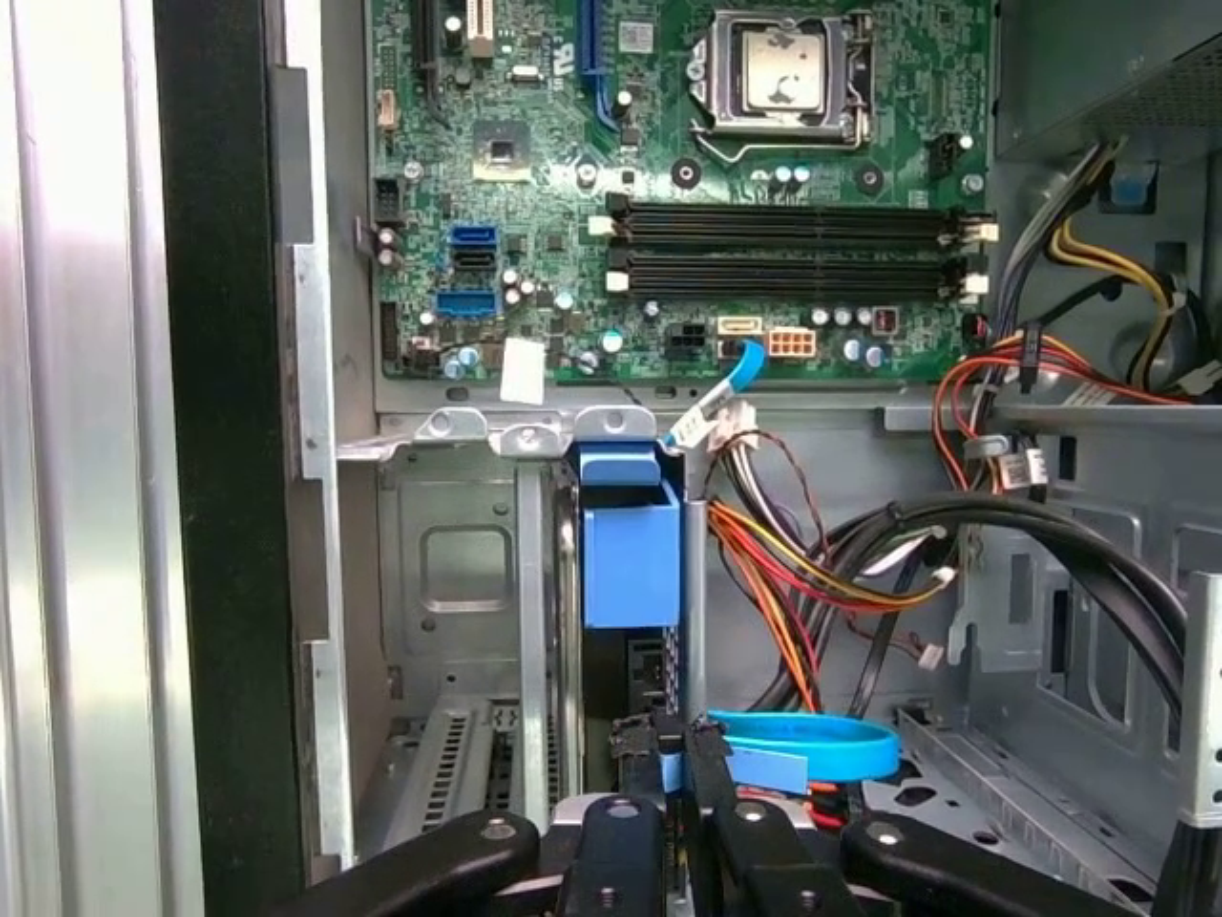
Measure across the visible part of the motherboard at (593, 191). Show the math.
Real span: about 24.5 cm
Opposite edges: (373, 191), (984, 191)
Span in the image = 984 - 373 = 611 px
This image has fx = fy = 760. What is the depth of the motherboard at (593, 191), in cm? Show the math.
Depth = focal length * real span / span in the image = 760 * 24.5 / 611 = 30.5 cm
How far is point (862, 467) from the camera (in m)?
0.33
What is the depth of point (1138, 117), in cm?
27.5
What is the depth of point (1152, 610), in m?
0.22
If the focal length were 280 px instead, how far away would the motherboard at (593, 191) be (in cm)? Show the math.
Depth = focal length * real span / span in the image = 280 * 24.5 / 611 = 11.2 cm
